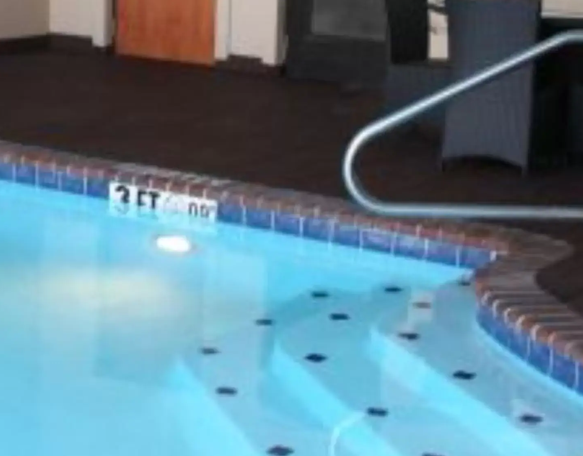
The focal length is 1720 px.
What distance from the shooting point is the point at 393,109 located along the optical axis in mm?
8690

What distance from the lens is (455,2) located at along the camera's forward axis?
803 cm

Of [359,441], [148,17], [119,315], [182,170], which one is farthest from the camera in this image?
[148,17]

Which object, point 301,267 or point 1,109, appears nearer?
point 301,267

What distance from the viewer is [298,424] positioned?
532 cm

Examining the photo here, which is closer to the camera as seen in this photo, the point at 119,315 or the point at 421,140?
the point at 119,315

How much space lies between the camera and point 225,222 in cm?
757

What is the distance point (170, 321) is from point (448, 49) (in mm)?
3048

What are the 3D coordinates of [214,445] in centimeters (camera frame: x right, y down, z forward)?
(-23, 64, 510)

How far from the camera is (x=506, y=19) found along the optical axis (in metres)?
7.94

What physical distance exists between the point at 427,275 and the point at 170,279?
3.40 feet

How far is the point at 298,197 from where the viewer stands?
24.5 feet

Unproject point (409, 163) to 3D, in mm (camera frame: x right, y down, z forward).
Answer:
(565, -309, 8315)

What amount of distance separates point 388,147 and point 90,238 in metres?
1.93

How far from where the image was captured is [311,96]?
1047 cm

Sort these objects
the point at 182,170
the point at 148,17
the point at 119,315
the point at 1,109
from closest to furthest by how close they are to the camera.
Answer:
1. the point at 119,315
2. the point at 182,170
3. the point at 1,109
4. the point at 148,17

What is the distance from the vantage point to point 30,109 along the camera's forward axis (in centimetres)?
967

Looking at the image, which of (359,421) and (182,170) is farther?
(182,170)

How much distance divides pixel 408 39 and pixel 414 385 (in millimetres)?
3573

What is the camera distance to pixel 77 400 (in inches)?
215

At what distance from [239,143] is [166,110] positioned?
1.10 meters

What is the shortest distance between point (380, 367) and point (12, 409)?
1.30 metres

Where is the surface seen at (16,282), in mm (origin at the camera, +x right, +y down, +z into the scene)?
(-1090, 218, 6792)
